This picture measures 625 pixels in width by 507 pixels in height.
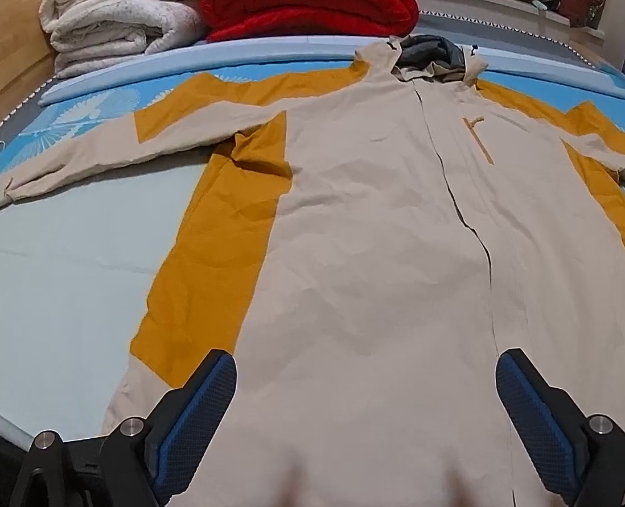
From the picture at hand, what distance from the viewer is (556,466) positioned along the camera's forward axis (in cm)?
5.8

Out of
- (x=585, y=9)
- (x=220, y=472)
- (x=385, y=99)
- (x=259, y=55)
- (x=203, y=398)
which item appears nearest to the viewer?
(x=203, y=398)

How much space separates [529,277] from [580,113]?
0.49 meters

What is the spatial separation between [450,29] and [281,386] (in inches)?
48.17

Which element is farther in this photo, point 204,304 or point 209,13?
point 209,13

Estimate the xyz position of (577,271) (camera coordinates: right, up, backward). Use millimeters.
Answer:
(274, -20, -291)

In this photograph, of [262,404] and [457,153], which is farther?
[457,153]

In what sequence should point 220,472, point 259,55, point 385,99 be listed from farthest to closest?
point 259,55, point 385,99, point 220,472

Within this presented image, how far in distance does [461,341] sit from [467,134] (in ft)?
1.14

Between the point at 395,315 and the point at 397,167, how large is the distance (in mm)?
204

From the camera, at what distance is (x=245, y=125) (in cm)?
44.4

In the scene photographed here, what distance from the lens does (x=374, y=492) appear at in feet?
0.63

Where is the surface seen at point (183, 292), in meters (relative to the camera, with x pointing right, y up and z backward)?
(-0.116, -0.034, -0.298)

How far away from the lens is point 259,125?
1.473 ft

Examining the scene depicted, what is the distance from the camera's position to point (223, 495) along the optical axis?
0.19 m

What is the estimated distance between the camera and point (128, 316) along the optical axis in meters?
0.30

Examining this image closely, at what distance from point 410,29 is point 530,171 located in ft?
2.03

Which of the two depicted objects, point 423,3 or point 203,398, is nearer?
point 203,398

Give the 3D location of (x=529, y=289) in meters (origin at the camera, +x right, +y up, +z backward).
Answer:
(0.201, -0.034, -0.281)

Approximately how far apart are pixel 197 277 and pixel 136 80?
0.69 meters

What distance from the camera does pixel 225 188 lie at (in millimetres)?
395

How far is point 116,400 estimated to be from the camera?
0.23 metres

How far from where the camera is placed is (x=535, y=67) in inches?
28.26
